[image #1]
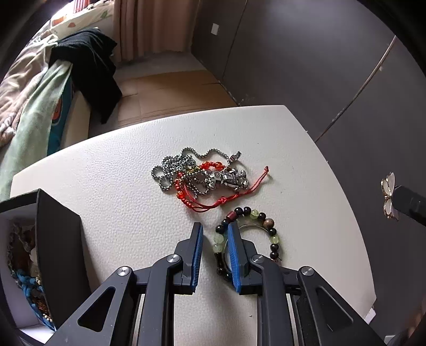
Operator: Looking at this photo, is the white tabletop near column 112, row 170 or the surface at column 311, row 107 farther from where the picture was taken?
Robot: The surface at column 311, row 107.
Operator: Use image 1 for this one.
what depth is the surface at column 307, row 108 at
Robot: 49.6 cm.
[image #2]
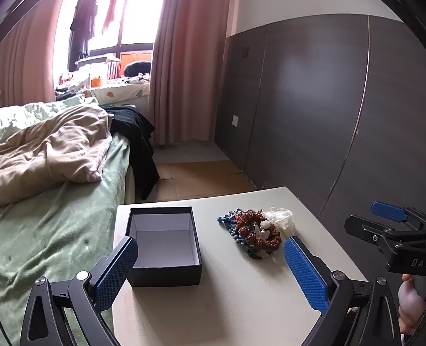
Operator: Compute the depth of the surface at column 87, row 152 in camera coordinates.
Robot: 49.6 cm.
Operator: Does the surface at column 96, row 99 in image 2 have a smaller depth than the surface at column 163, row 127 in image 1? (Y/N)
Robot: N.
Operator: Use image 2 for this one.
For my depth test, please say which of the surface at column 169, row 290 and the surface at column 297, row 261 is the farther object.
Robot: The surface at column 169, row 290.
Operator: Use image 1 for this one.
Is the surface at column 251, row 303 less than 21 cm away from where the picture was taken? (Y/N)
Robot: Y.
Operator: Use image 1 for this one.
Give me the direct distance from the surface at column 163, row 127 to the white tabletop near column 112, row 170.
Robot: 7.2 cm.
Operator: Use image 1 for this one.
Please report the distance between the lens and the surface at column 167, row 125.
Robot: 16.7 cm.
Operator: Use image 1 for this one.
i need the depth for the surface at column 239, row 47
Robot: 66.7 cm.
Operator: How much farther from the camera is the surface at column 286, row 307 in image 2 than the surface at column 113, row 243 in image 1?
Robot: 8.4 cm.
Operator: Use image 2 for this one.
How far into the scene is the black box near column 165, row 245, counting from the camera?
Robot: 27.6 cm.
